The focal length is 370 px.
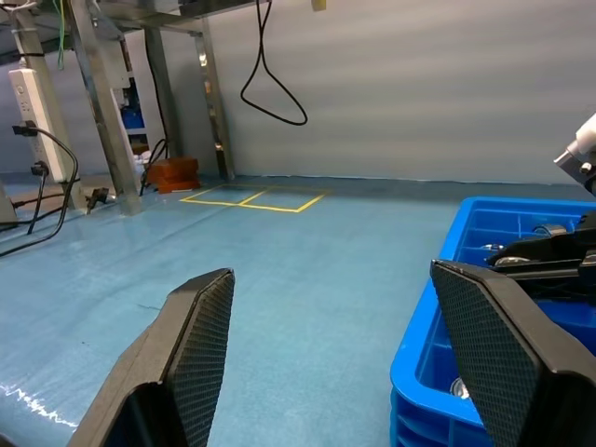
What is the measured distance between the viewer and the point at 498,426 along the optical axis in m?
0.07

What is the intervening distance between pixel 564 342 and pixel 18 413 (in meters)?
0.40

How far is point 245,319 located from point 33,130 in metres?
0.71

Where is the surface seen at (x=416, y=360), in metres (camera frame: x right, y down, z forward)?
(0.070, 0.080, 0.217)

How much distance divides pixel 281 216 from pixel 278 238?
11.5cm

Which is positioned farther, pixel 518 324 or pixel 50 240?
pixel 50 240

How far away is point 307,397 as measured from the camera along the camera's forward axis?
29.1 cm

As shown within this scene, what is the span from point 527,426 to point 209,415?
2.45 inches

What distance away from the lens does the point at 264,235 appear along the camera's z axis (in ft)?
2.02

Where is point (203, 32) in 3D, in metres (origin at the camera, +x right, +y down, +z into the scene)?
(-0.249, -0.511, 0.961)

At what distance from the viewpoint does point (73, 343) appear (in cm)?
38.1

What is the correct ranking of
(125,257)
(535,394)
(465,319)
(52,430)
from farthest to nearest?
1. (125,257)
2. (52,430)
3. (465,319)
4. (535,394)

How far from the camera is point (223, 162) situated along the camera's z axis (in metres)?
1.09

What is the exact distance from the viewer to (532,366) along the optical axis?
64 millimetres

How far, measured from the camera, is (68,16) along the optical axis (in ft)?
2.25

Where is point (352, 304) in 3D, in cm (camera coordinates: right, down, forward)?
(6.0, 8.7, 40.8)

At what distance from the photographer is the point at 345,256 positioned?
1.698ft

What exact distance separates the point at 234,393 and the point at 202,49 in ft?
3.05

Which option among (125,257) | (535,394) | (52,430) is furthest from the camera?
(125,257)

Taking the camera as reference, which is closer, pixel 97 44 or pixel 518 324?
pixel 518 324

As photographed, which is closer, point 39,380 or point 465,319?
point 465,319

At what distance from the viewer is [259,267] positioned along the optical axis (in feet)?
1.66

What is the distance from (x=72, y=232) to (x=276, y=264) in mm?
456
